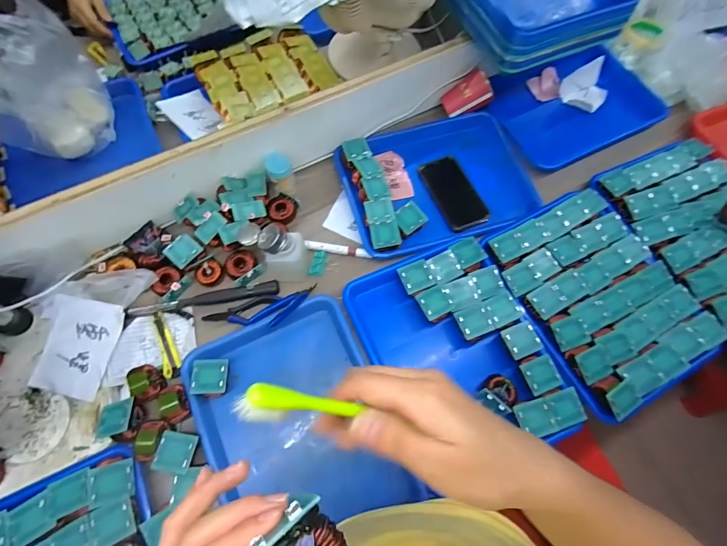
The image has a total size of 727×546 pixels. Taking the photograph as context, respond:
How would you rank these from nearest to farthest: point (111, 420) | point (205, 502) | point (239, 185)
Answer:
1. point (205, 502)
2. point (111, 420)
3. point (239, 185)

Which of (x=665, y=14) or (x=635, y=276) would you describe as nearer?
(x=635, y=276)

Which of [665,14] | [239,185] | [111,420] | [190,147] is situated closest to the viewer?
[111,420]

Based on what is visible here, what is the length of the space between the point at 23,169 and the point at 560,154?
0.99 m

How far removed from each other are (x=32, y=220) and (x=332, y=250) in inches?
16.98

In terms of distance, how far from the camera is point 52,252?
0.56 metres

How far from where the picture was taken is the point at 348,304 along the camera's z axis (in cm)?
57.8

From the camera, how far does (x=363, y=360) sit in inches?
21.62

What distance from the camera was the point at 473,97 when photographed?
0.72m

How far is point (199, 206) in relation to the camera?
607 millimetres

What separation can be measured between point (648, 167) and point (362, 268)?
0.58m

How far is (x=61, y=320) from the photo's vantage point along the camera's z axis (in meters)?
0.54

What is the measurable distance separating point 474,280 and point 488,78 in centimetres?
42.9

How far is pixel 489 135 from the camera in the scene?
719 millimetres

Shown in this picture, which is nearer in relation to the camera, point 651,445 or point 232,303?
point 232,303

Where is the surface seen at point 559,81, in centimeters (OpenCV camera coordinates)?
(43.8, -42.7, 81.7)

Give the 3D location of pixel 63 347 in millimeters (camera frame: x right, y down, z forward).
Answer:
(-430, 107, 525)

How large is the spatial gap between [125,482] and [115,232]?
14.64 inches

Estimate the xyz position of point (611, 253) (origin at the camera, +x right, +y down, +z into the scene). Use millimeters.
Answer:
(412, -33, 610)

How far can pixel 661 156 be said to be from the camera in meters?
0.69

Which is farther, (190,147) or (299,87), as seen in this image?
(299,87)

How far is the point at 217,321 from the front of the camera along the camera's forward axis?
594 mm

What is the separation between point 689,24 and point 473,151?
0.80 meters
